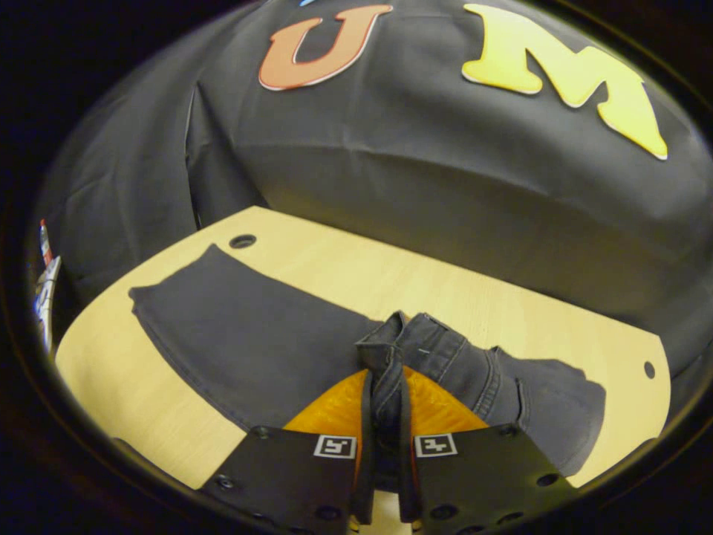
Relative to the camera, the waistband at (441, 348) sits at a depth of 7 in.
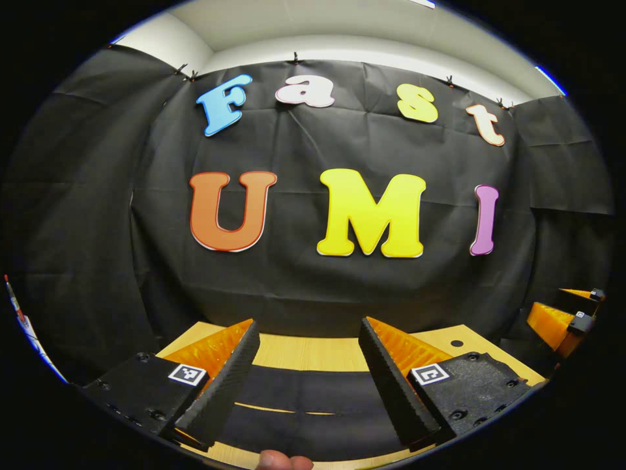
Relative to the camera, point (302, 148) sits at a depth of 25 in.
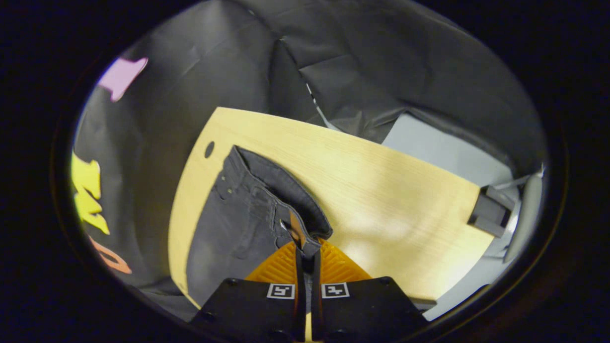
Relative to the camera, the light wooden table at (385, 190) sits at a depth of 6 in.
